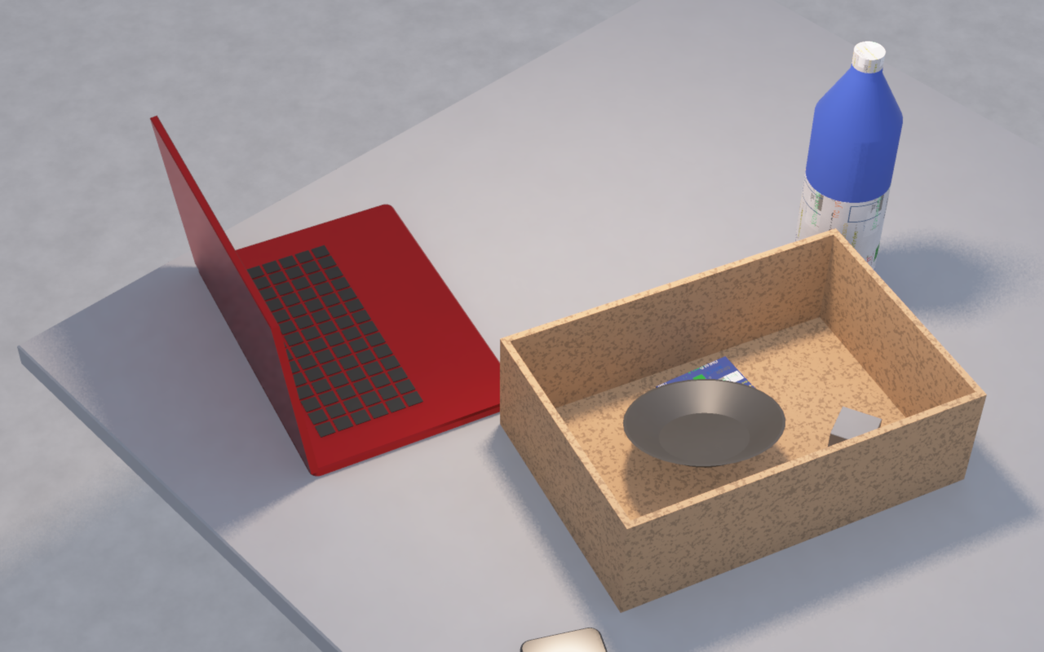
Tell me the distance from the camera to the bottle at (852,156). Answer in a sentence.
The camera is separated from the bottle at (852,156) by 1.81 meters.
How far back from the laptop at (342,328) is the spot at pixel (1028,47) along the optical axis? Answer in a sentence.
The additional distance from the camera to the spot at pixel (1028,47), beyond the laptop at (342,328), is 1.54 meters.
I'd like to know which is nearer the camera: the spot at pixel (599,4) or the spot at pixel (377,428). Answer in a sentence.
Weighing the spot at pixel (599,4) against the spot at pixel (377,428) for camera distance, the nearer is the spot at pixel (377,428).
